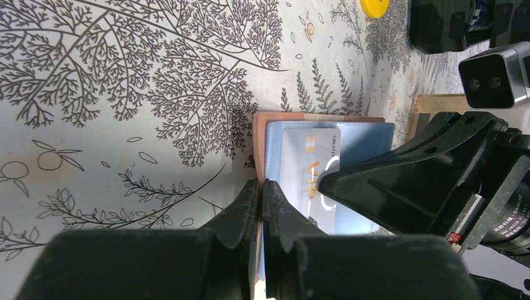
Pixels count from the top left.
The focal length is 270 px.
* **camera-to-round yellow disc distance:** 227 millimeters
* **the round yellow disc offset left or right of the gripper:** right 94 millimeters
